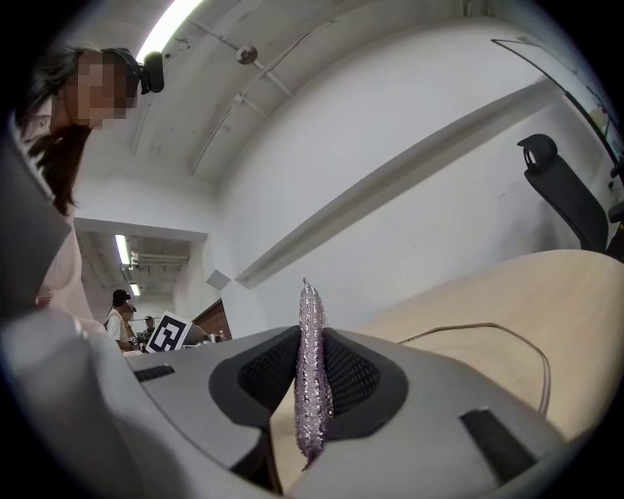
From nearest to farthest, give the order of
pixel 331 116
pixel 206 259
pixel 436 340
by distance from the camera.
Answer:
pixel 436 340, pixel 331 116, pixel 206 259

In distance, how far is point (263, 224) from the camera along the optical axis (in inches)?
50.70

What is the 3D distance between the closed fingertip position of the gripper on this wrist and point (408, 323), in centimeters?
56.5

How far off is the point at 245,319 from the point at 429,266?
1697mm

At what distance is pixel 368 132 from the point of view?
2.646 feet

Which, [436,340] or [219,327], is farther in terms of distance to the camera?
[219,327]

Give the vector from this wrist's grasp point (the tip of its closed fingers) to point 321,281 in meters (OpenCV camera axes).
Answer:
(0.056, 0.178, 1.007)

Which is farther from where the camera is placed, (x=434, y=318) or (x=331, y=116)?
(x=331, y=116)

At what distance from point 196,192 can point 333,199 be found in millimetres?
2025

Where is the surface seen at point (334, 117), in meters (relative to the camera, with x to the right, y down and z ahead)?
(0.163, -1.095, 0.955)

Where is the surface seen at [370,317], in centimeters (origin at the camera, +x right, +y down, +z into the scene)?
(36.3, 43.6, 89.1)

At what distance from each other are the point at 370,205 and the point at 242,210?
1.330m

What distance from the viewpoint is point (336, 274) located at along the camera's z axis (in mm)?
1050

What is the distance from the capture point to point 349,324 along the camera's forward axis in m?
0.965

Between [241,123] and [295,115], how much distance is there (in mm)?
797

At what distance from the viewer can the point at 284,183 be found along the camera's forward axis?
1186mm

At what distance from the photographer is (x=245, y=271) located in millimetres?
1444

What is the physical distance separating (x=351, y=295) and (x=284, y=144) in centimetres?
147.8

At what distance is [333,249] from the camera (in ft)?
3.533

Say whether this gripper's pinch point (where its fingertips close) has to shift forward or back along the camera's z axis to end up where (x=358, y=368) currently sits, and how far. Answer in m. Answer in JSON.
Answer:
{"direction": "back", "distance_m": 0.044}

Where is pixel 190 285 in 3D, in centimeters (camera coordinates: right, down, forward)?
(-281.8, 77.0, 271.9)

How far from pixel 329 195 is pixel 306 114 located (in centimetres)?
98.8

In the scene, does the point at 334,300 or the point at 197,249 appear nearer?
the point at 334,300

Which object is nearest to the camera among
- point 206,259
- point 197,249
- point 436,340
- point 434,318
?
point 436,340

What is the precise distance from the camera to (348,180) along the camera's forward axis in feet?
2.859

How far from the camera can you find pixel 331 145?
3.126ft

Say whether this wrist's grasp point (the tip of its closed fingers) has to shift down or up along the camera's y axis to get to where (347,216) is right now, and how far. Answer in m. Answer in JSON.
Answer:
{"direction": "up", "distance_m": 0.301}
